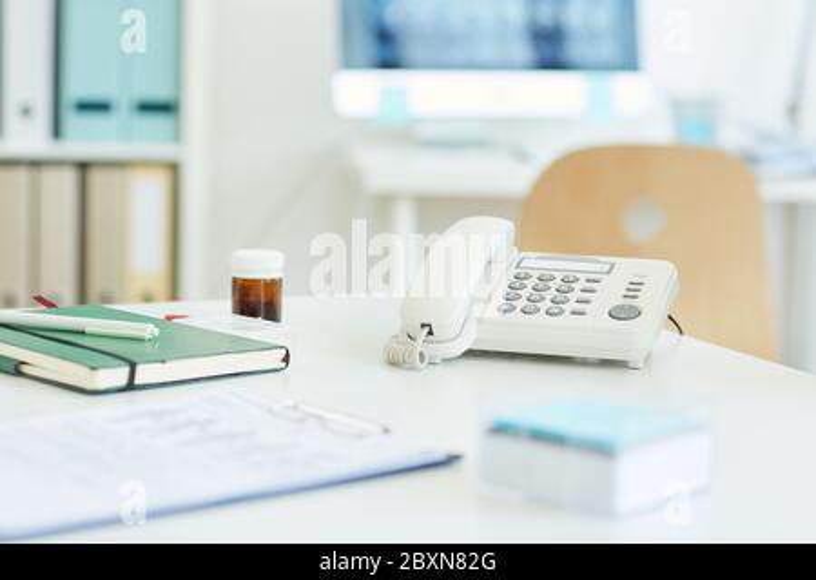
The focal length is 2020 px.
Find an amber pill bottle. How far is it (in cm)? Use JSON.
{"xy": [258, 283], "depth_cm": 189.0}
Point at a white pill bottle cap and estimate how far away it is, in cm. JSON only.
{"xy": [258, 263], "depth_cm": 185.9}
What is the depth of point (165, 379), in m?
1.603
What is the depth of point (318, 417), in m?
1.485
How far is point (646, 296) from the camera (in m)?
1.782
